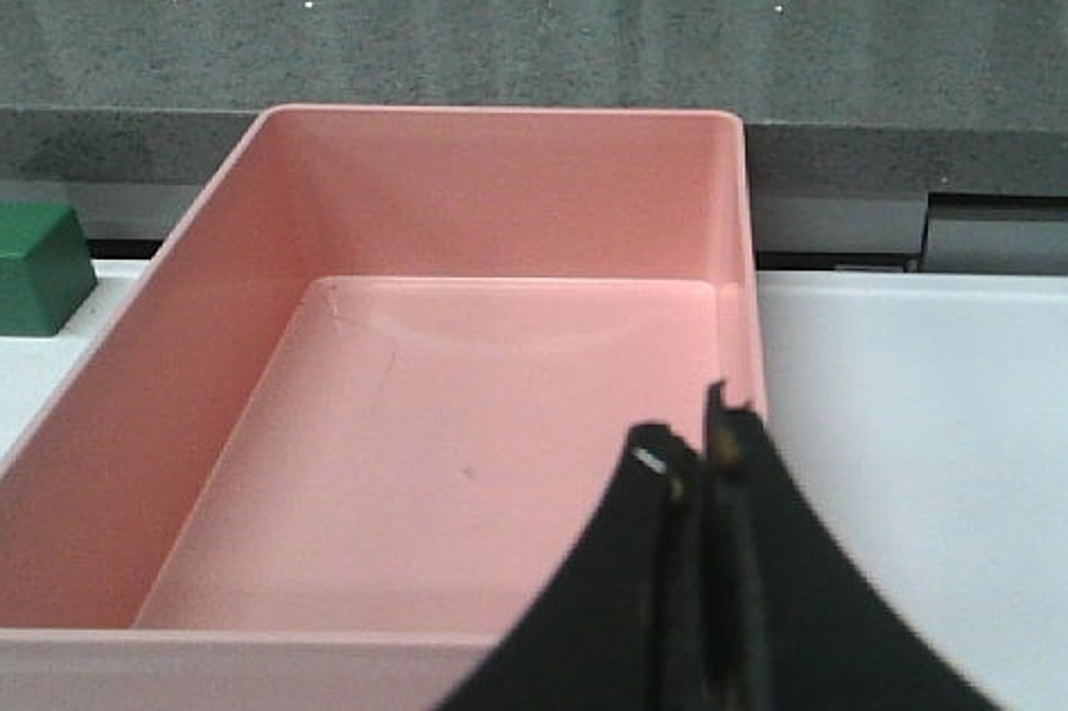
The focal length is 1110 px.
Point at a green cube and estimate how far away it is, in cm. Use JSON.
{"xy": [30, 276], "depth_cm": 54.6}
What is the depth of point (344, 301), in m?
0.587
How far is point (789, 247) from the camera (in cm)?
63.0
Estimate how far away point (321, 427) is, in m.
0.503
